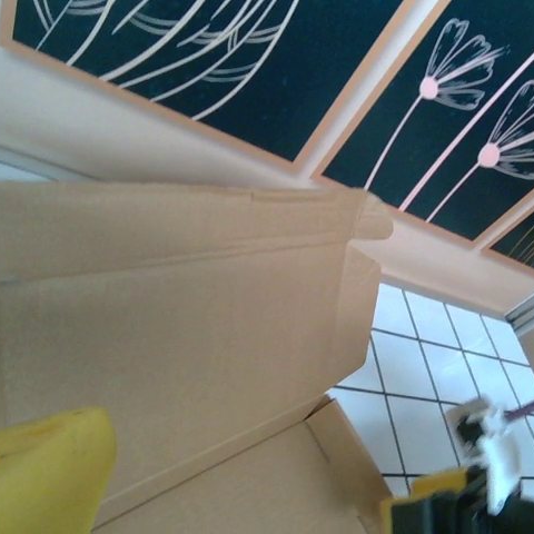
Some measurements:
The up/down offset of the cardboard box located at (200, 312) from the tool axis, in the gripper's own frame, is 8.4 cm down.
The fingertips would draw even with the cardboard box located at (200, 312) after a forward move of 18.1 cm.
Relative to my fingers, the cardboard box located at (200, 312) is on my left.
